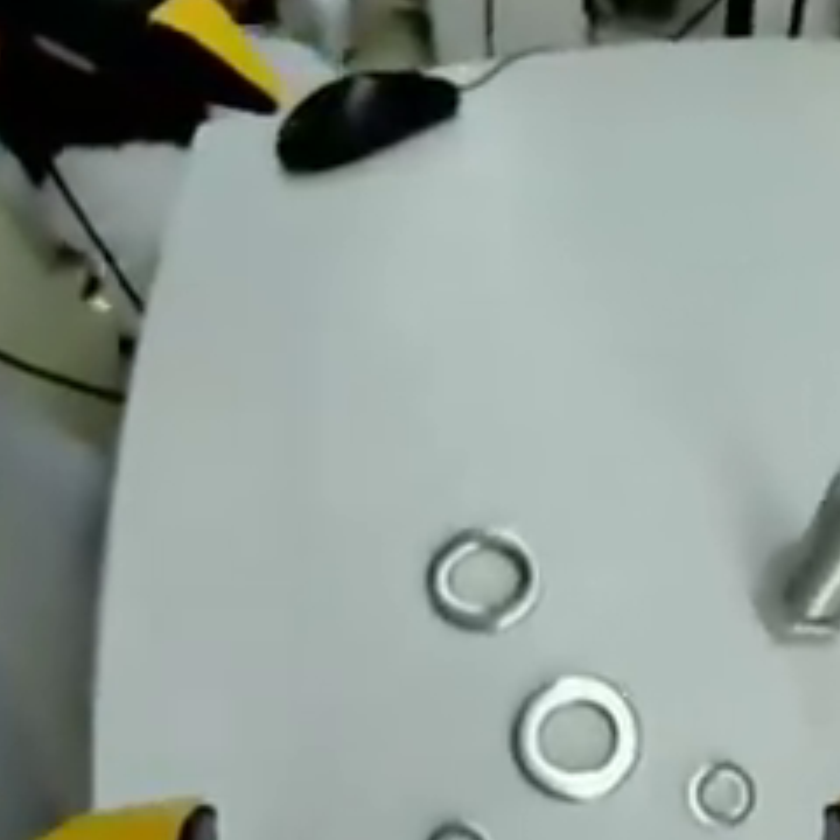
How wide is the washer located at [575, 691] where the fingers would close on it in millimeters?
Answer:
34 millimeters
